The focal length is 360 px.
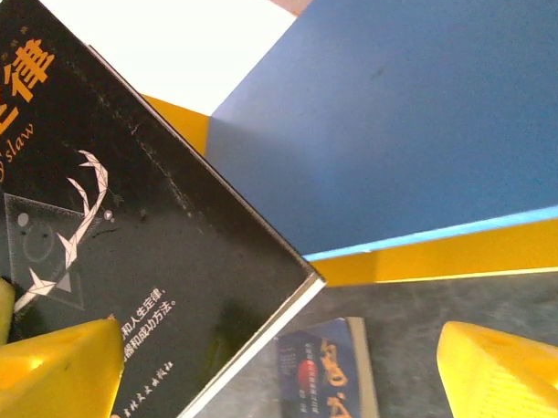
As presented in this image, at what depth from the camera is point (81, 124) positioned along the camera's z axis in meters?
0.148

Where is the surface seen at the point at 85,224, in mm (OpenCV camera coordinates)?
(-77, 6, 141)

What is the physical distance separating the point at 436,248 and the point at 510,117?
0.593 feet

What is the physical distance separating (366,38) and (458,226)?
13.0cm

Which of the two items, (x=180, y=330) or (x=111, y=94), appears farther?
(x=111, y=94)

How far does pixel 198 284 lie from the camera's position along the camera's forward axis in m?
0.121

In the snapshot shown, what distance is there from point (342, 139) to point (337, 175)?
0.87 inches

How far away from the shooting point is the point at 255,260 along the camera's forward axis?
11.6 cm

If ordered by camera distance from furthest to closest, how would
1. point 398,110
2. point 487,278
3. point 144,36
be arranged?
point 144,36 > point 487,278 > point 398,110

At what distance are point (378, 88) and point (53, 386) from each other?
186mm

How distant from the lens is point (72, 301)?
0.455 ft

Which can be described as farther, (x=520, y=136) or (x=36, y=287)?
(x=36, y=287)

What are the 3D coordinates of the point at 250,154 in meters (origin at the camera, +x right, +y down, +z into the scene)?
(-0.025, -0.048, 0.317)

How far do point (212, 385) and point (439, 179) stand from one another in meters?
0.118

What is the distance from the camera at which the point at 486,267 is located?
0.253 meters

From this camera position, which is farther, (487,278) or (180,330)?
(487,278)

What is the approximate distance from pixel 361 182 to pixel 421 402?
0.210 meters

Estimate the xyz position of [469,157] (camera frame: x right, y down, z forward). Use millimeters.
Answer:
(75, -20, 139)

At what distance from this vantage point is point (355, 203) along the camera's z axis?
0.623ft

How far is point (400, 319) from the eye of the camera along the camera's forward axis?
0.320m

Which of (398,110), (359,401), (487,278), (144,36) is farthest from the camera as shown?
(144,36)

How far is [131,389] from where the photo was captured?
125 millimetres

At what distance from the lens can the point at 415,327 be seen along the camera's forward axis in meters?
0.306
